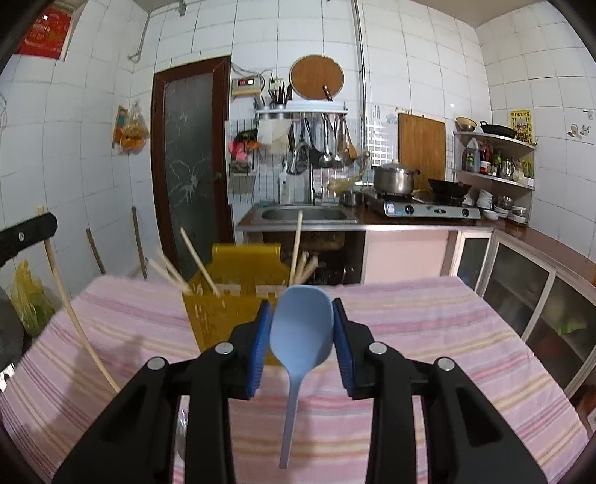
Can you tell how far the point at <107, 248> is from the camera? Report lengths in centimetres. 123.0
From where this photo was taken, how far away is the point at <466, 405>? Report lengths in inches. 1.7
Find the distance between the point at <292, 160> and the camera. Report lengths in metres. 1.421
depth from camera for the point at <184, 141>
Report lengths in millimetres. 1437
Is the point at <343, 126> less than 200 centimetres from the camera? Yes.
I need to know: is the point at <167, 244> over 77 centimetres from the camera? Yes.
